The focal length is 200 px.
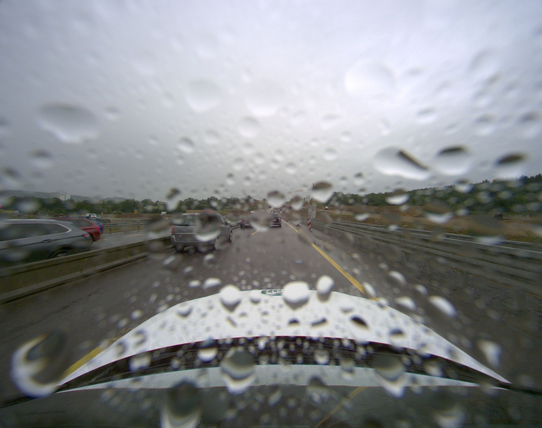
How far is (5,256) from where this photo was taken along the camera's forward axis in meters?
4.15

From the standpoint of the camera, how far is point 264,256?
7.28 m

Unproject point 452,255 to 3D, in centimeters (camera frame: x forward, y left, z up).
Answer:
(441, -387, -92)

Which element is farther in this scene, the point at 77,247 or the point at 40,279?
the point at 77,247

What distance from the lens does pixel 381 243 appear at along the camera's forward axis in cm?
777

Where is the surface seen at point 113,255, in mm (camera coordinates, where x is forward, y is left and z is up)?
(6029, 4798, -1267)

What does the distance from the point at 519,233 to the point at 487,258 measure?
37.2 ft

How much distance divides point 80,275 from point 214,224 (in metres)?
3.83

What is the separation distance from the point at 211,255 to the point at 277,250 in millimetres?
2581

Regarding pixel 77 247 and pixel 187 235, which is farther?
pixel 187 235

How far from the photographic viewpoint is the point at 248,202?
2254 centimetres

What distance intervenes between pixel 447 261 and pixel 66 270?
862 centimetres

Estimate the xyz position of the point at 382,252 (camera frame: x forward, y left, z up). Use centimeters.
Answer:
(814, -430, -158)

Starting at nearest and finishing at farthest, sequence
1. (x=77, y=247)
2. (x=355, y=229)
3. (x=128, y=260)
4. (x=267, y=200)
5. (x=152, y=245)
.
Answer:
(x=77, y=247) → (x=128, y=260) → (x=152, y=245) → (x=355, y=229) → (x=267, y=200)

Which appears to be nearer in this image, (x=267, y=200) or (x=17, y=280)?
(x=17, y=280)

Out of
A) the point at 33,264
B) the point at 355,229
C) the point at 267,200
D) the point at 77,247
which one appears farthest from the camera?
the point at 267,200

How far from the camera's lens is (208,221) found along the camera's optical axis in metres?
7.60

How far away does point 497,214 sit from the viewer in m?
28.9

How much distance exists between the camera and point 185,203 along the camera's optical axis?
25.0 feet

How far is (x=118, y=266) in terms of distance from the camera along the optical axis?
6109 millimetres

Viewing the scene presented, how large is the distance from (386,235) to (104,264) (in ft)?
29.5

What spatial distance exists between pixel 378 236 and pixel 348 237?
6.41 meters

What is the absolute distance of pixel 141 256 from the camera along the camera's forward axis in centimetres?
700
